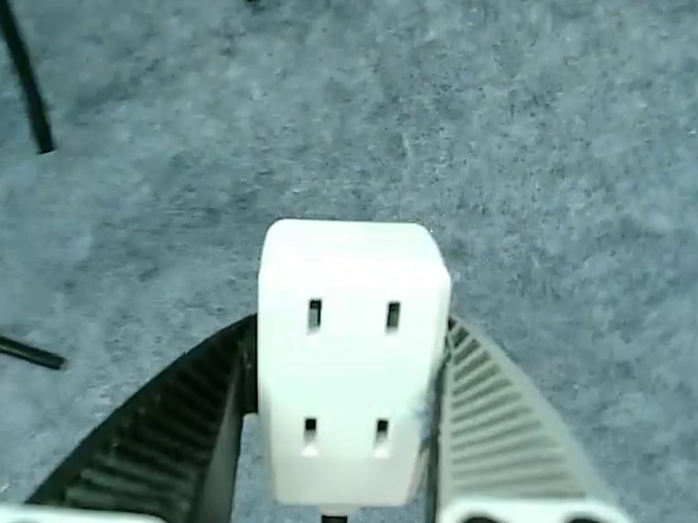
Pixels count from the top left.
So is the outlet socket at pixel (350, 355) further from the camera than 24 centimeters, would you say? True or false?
False.
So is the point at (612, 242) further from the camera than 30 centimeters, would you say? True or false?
False.
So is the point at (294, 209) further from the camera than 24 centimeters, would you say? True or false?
False.
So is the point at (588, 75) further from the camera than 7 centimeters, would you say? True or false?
True.
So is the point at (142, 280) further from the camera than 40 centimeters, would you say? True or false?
False.
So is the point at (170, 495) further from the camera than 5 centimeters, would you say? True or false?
True.
